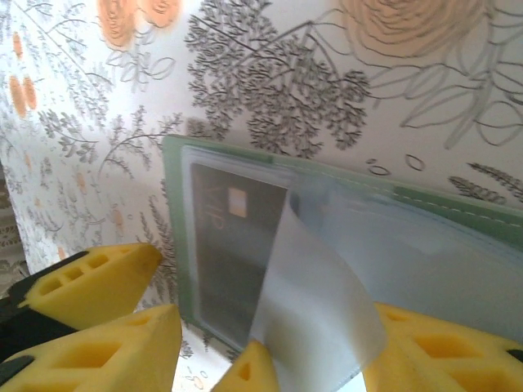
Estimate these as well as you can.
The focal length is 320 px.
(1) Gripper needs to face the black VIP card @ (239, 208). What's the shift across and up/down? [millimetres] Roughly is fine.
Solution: 10 mm to the left / 15 mm up.
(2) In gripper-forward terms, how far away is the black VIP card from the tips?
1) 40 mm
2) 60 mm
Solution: 1
